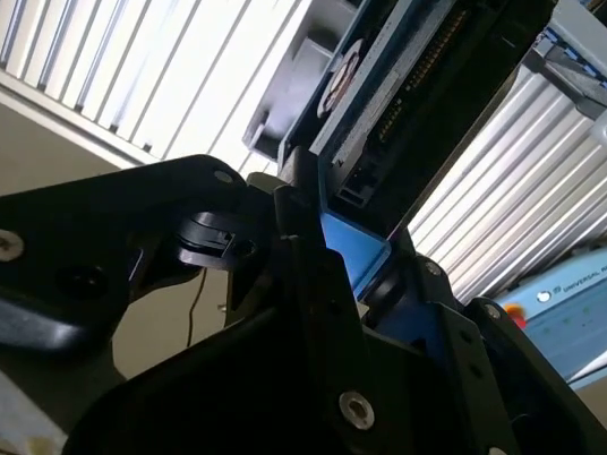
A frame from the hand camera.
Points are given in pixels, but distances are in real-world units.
Please compute the straight-line distance between point (71,239) and point (223,13).
16.3 in.
What's the z-distance of point (532,379) from the camera?
3.8 in.
Which has the larger depth value, point (136,257) or point (364,302)?
Point (364,302).
Distance, point (364,302) to point (136,257)?
2.7 in.
What depth does the camera see point (71,239) at?
3.0 in.
What's the as-the-crow-flies distance from point (532,379) to point (550,117)?
18.0 in.
How far away does point (302,254) sit from the point where this was shot?
3.6 in.
